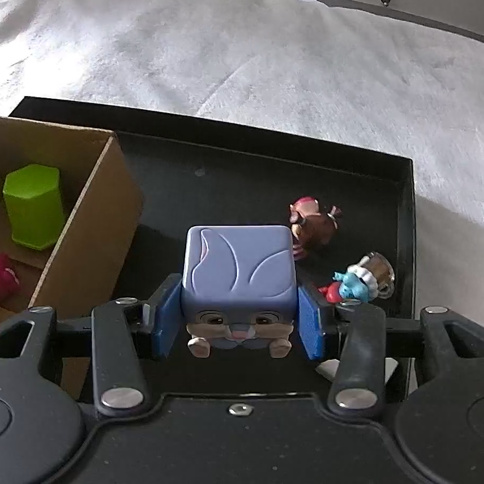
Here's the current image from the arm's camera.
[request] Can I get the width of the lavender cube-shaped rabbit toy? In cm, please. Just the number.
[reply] 3.8
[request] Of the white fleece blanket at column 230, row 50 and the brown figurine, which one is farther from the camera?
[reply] white fleece blanket
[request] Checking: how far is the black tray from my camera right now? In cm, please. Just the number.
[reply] 37.6
